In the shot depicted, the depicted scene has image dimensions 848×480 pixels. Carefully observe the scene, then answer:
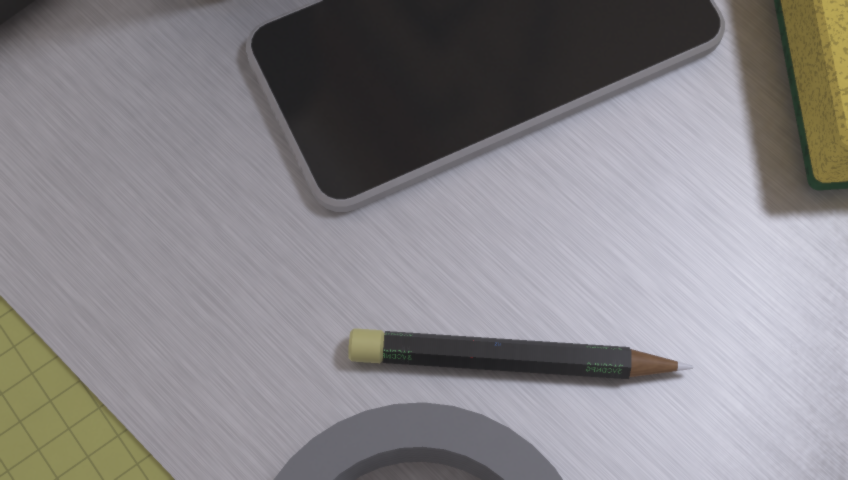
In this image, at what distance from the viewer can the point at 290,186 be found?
0.46 m

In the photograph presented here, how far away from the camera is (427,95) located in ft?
1.50

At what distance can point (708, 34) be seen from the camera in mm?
467

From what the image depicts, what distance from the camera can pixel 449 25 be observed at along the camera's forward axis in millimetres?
467

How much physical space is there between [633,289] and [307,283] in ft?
0.35

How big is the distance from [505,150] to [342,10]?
0.08 meters

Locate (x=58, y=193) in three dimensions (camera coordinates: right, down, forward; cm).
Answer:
(-12.4, -1.6, 45.3)

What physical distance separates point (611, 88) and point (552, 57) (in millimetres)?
23

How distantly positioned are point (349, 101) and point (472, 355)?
0.10 metres

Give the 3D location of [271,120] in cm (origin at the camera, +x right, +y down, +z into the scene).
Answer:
(-5.3, -4.1, 46.3)

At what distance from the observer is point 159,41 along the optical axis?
47.3cm

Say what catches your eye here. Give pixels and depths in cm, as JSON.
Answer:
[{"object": "phone", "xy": [452, 77], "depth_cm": 46.0}]

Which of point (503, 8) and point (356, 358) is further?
point (503, 8)

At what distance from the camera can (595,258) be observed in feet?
1.47

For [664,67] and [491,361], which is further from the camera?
[664,67]

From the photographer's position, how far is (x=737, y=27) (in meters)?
0.48

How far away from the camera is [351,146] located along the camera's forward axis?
1.480 feet
